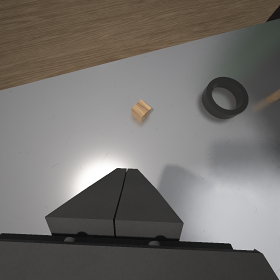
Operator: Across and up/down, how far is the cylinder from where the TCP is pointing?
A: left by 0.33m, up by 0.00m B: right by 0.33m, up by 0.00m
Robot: B
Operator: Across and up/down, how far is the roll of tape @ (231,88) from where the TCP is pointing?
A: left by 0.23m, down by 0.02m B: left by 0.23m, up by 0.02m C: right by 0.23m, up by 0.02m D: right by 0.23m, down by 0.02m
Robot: C
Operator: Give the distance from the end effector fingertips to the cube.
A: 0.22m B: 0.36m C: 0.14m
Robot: A
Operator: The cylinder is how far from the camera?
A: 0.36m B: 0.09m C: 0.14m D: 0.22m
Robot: A
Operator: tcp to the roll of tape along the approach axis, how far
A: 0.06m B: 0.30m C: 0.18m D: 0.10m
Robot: B
